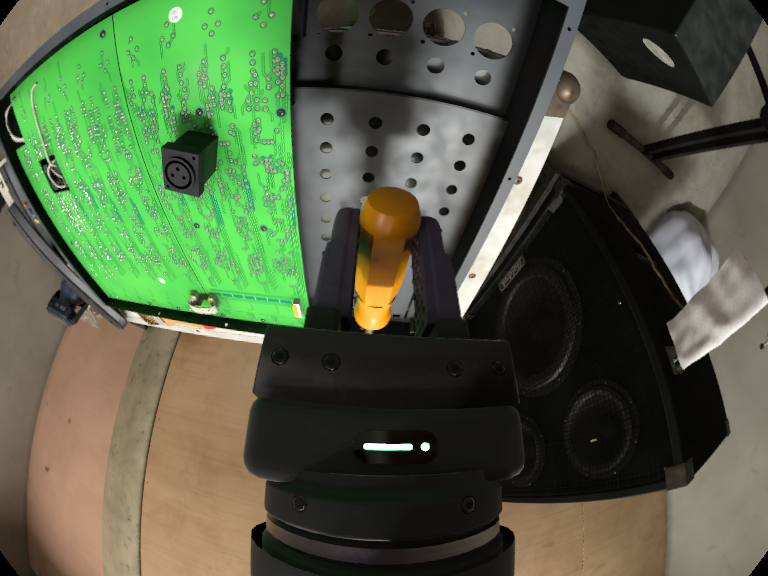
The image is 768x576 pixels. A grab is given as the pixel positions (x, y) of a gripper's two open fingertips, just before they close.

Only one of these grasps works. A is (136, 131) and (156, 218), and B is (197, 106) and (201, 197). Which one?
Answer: B

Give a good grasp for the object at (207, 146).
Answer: [[192, 97], [202, 203]]

